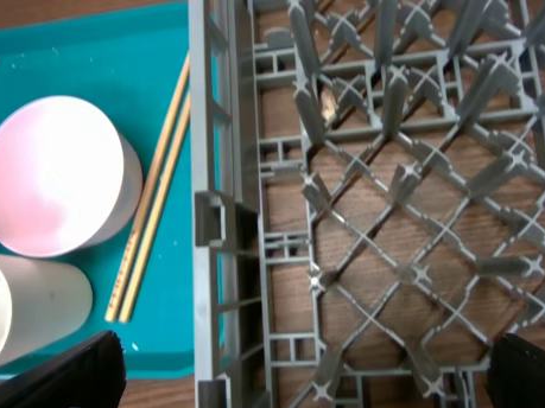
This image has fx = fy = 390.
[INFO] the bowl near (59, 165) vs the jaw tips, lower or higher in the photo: higher
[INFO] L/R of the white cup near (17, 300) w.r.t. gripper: left
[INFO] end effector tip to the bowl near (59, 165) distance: 11.7 inches
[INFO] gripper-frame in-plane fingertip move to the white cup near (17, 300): left 6.8 inches / down 2.8 inches
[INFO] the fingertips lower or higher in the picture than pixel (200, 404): higher
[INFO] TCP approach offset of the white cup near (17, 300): 4.5 inches
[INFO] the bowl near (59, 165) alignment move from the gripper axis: left 7.8 inches / down 0.9 inches
